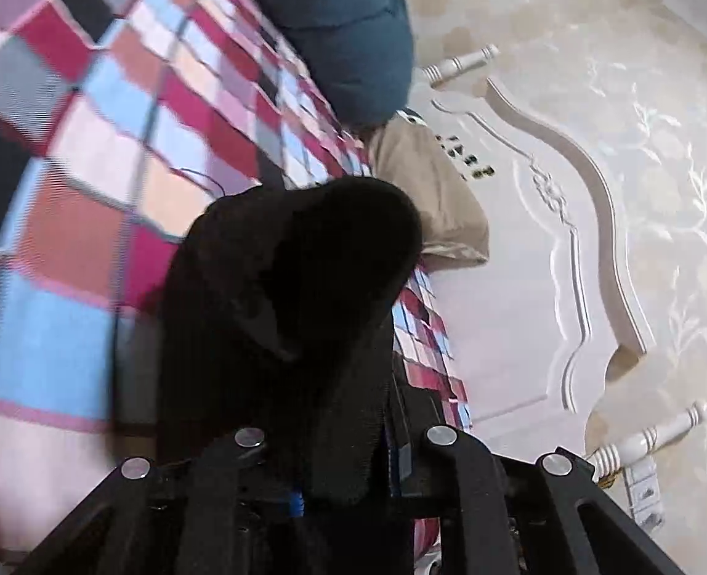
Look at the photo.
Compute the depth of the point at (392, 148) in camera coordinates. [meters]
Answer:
0.889
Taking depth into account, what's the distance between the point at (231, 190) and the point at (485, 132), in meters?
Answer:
1.111
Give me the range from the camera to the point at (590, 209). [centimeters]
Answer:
91.7
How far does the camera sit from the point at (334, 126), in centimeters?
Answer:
75.7
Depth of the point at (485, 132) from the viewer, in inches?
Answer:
45.6
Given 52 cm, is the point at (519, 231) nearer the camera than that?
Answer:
no
